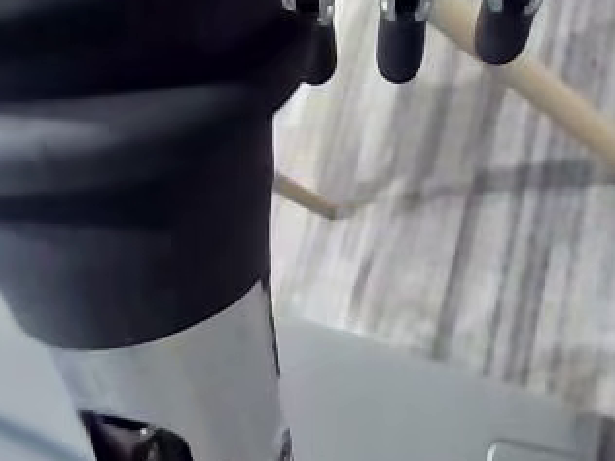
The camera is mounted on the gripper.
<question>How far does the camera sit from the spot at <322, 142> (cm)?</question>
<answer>85.0cm or so.</answer>
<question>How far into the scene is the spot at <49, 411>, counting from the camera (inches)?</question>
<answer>Its depth is about 8.1in.</answer>
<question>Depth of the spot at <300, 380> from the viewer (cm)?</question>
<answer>Somewhere near 25.7cm.</answer>
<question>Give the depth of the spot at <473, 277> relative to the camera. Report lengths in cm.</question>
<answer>About 53.0cm from the camera.</answer>
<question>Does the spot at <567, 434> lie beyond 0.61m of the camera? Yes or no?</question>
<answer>no</answer>
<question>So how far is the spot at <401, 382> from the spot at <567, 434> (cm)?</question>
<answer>Approximately 13.6cm.</answer>
